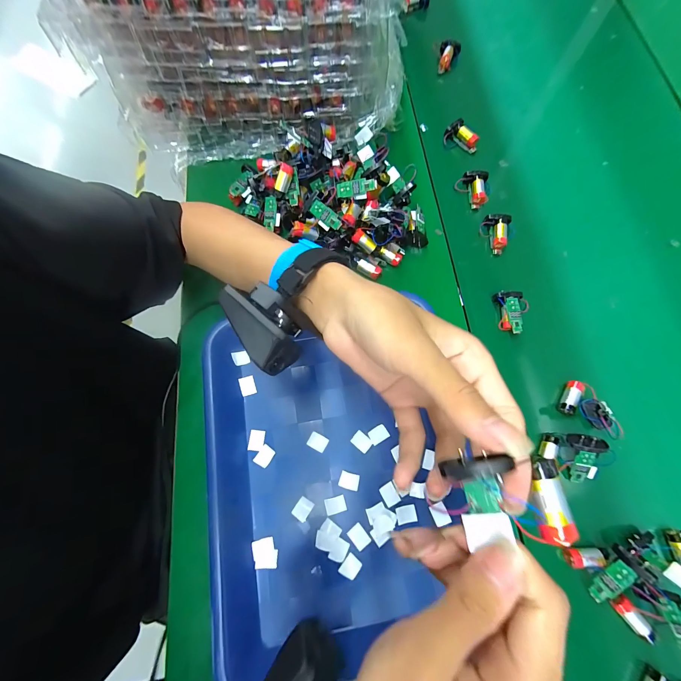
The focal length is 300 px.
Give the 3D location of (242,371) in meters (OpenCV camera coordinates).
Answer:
(-0.110, 0.035, 0.338)

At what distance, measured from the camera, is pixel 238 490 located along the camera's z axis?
0.301 metres

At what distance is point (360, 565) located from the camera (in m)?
0.286

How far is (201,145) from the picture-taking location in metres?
0.423

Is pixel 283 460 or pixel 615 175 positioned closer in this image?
pixel 283 460

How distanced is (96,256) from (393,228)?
28.7cm

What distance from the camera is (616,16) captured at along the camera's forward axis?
53.1 centimetres

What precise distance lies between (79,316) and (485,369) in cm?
29.5

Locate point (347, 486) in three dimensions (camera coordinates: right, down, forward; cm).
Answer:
(0.7, 14.8, 30.5)

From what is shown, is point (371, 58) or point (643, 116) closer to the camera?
point (371, 58)

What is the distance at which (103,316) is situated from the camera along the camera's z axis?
256 millimetres

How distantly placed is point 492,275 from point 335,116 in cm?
29.2

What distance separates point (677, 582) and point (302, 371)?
0.393 metres

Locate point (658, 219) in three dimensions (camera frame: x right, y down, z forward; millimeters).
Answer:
(436, -166, 412)

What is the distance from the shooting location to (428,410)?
19.9 cm

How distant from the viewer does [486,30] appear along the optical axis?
1.683ft

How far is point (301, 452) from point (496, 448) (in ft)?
0.765

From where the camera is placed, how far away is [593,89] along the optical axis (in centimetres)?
47.5

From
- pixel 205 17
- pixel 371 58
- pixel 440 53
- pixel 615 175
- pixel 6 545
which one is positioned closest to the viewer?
pixel 6 545

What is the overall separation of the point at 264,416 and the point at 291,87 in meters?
0.377

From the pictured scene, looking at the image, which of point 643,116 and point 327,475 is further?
point 643,116

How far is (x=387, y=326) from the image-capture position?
159mm

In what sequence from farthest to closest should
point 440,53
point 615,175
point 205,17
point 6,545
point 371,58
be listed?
point 440,53
point 615,175
point 371,58
point 205,17
point 6,545
